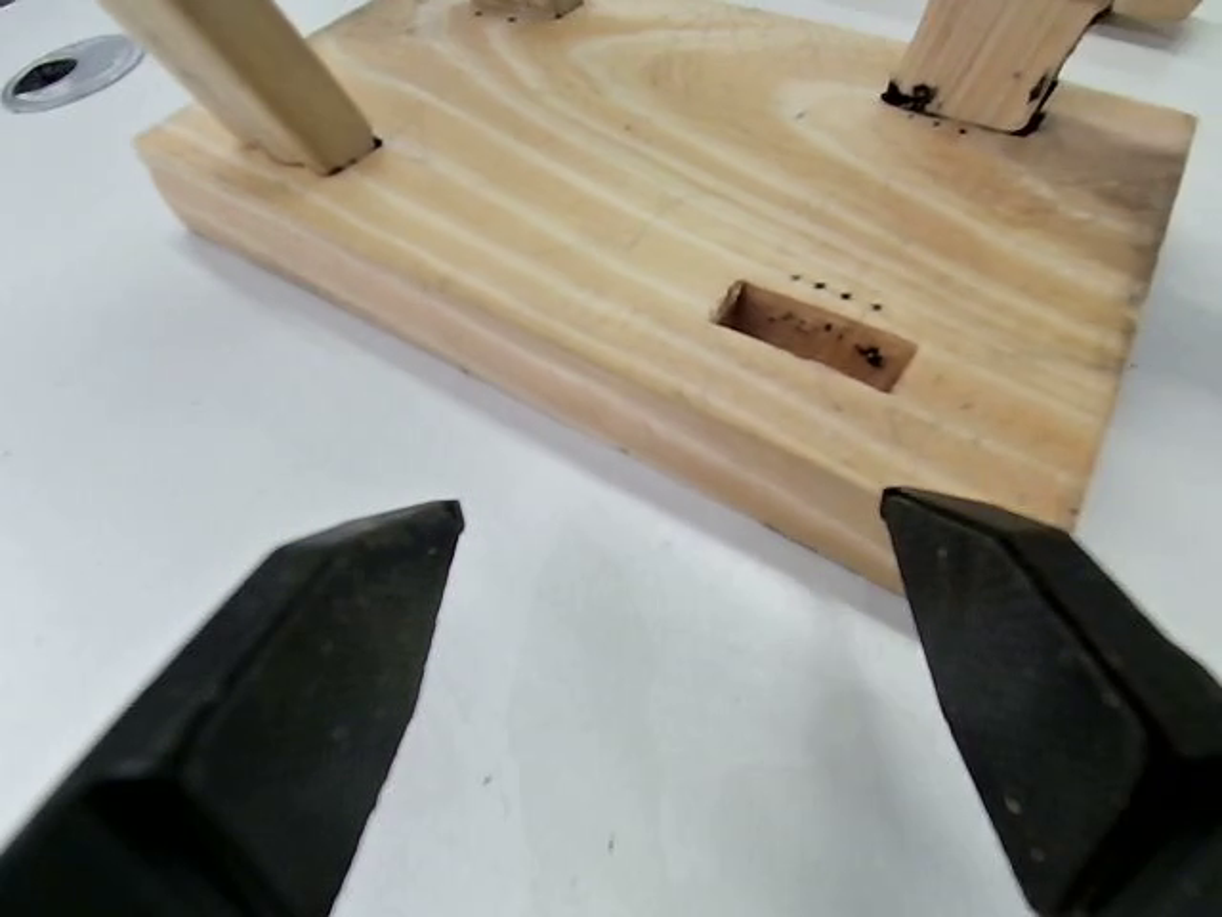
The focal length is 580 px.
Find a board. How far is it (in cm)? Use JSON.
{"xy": [659, 214], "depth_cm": 15.2}
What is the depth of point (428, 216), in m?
0.16
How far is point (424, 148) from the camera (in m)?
0.17
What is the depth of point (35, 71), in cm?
26.9
